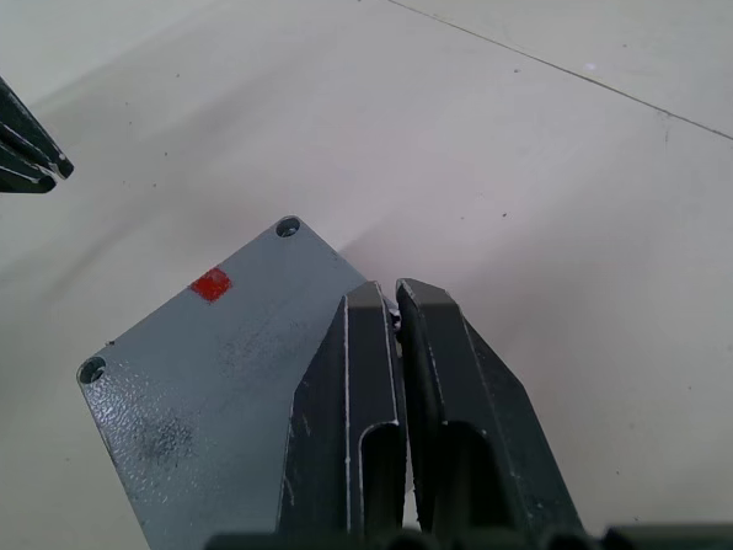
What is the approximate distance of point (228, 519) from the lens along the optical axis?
0.094 meters

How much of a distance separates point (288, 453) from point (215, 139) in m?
0.243

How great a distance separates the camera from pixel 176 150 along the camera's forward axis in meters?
0.274

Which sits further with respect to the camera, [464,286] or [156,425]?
[464,286]

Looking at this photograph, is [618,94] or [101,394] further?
[618,94]

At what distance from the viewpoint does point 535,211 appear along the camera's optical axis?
192mm

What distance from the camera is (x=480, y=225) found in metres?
0.194

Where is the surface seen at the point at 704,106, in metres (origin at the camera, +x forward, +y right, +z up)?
(0.206, 0.144, 0.072)

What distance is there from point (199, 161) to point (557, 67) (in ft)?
0.640

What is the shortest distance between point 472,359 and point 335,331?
30 mm

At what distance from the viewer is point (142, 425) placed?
0.347ft

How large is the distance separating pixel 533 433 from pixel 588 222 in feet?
0.462

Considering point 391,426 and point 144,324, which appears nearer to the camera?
point 391,426

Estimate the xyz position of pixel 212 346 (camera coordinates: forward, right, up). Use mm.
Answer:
(114, -37, -17)

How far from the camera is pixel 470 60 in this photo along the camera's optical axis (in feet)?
0.871

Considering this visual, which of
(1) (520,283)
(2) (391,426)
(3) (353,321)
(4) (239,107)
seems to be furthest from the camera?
(4) (239,107)

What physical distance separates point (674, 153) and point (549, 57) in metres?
0.092

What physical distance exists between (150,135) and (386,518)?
28.8cm

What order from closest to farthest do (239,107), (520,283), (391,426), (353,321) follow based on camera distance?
1. (391,426)
2. (353,321)
3. (520,283)
4. (239,107)

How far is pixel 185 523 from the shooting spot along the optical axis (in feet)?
0.308

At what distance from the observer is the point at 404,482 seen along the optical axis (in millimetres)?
66

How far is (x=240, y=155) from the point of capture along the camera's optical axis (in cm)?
25.7

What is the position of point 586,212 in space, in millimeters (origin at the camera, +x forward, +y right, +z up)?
(186, 84, 24)
